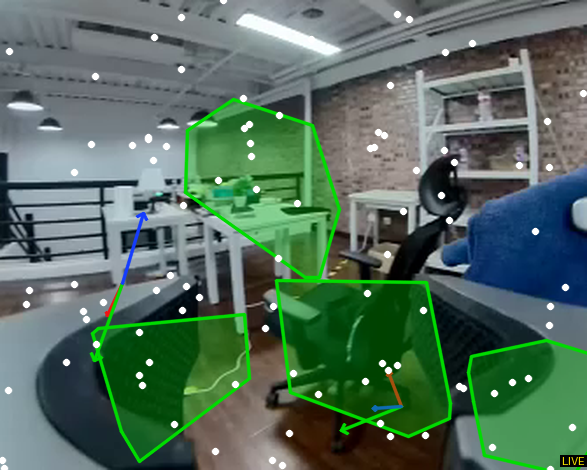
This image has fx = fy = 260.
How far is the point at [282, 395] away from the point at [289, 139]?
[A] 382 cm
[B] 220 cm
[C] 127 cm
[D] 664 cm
A
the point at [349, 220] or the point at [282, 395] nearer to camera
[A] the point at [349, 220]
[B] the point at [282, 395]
B
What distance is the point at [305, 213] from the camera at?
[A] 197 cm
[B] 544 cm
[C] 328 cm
A
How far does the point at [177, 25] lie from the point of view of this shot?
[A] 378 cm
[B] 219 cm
B
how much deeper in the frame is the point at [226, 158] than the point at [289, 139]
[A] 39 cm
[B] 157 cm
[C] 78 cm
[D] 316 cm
B
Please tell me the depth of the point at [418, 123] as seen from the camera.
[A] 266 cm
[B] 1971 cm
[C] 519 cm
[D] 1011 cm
A
